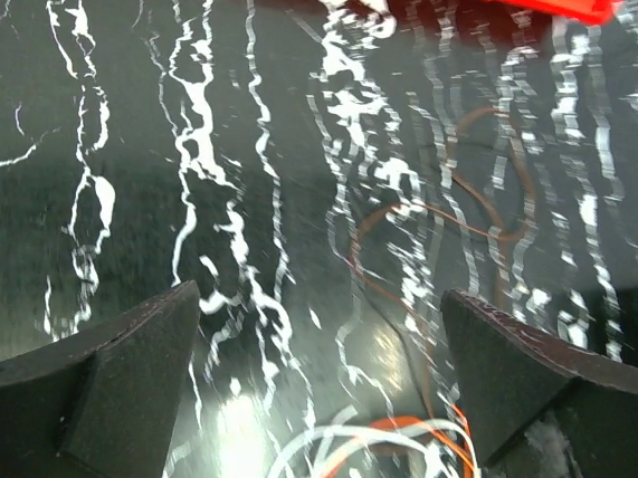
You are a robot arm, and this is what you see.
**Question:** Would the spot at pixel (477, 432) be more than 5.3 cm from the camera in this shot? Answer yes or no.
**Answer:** Yes.

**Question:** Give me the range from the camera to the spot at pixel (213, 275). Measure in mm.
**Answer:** Somewhere near 244 mm.

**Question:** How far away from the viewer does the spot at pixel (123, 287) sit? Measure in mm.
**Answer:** 226 mm or so.

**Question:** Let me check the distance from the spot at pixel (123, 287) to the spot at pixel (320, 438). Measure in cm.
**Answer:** approx 13.8 cm

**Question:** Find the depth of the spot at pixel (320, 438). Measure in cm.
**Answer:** Close to 24.9 cm.

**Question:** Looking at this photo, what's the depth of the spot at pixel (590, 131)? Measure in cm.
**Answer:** Approximately 38.5 cm.

